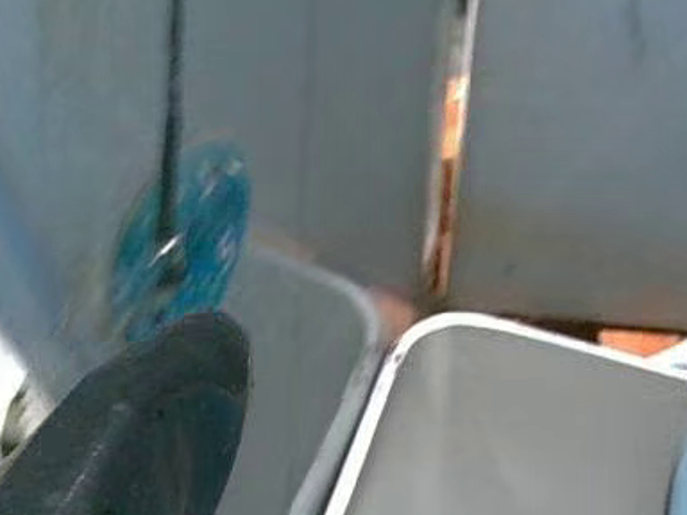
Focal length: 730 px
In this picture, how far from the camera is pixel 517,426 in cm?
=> about 51.9 cm
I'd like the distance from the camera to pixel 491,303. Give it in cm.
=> about 84.6 cm
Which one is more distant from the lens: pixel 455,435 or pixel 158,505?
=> pixel 455,435
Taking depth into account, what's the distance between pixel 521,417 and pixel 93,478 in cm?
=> about 49.7 cm
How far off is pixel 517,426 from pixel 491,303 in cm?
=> about 33.7 cm
